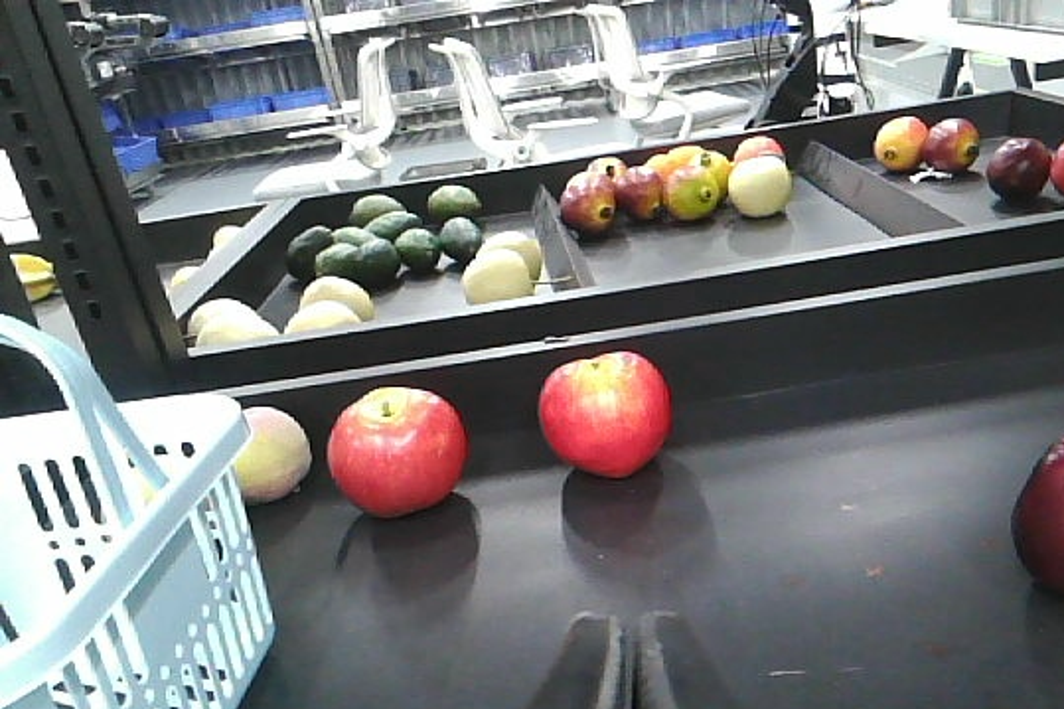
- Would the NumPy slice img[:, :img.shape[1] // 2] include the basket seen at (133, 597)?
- Yes
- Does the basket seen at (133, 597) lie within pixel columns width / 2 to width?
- No
